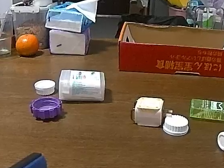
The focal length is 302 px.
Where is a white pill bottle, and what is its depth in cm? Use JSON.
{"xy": [82, 86], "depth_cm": 52.6}
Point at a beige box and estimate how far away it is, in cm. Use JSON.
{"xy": [148, 111], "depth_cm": 47.1}
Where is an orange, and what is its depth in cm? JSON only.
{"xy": [26, 46], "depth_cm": 74.1}
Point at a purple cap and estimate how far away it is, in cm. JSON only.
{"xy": [46, 108], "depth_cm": 48.7}
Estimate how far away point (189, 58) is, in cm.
68.3
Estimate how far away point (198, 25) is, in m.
2.35
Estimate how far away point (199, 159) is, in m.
0.41
